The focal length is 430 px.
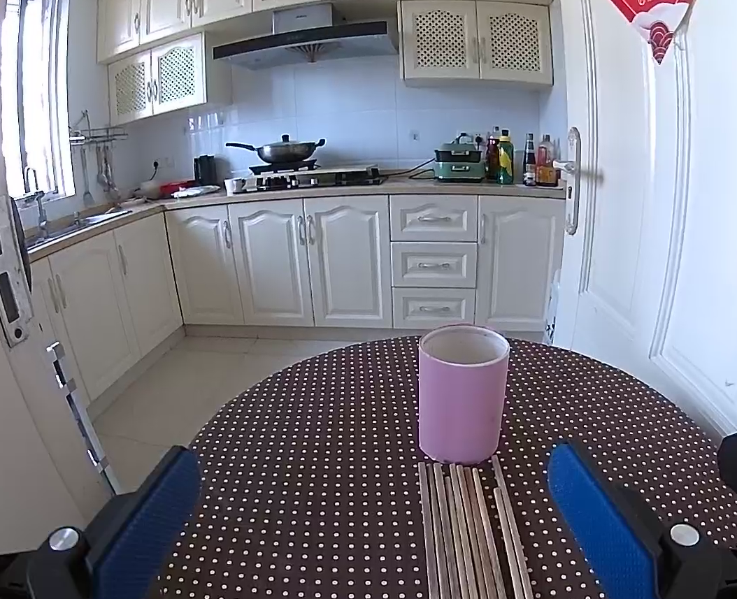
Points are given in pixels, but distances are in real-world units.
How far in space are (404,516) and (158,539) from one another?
27.9 cm

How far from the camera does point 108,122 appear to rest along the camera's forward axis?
2.18 m

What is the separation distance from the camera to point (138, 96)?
212.2 cm

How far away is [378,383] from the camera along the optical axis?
0.52 metres

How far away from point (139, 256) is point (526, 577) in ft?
6.83

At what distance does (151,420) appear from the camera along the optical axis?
1.59 metres

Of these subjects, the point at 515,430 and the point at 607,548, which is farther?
the point at 515,430

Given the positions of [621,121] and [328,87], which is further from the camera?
[328,87]

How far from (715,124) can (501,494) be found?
1.793 ft

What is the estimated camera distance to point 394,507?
327 millimetres

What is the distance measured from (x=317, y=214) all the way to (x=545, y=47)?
1412mm

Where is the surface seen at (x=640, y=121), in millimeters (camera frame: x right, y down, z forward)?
(465, -317, 602)

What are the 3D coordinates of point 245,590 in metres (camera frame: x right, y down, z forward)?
(-0.089, 0.204, 0.249)

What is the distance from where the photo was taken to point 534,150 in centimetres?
190.1

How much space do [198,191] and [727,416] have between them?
239.6 centimetres

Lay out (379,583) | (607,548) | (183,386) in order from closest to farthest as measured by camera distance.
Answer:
(607,548) → (379,583) → (183,386)

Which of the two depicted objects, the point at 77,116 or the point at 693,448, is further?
the point at 77,116

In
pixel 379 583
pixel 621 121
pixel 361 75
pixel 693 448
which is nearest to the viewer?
pixel 379 583

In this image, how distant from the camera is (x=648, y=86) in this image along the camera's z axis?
0.55 m

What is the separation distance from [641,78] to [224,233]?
1917 millimetres

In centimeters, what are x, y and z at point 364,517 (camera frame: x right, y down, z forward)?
(-0.4, 17.4, 31.8)

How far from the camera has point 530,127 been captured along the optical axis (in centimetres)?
213.3

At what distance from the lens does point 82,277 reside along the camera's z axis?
1.50 metres
